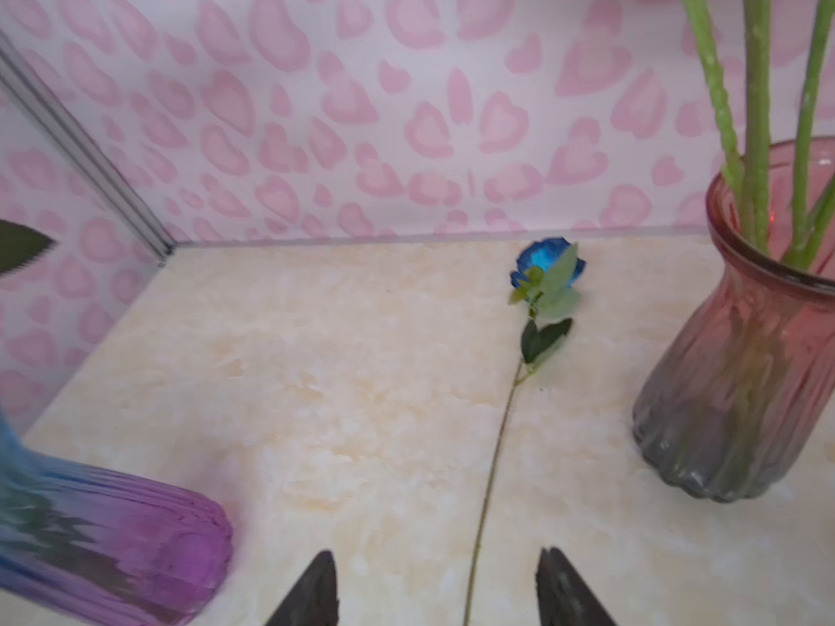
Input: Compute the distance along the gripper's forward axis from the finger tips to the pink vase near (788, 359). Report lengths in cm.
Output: 10.4 cm.
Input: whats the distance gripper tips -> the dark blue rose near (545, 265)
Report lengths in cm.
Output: 35.8 cm.
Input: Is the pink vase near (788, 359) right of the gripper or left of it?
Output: Right.
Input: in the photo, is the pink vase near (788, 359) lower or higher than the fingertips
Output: Higher.
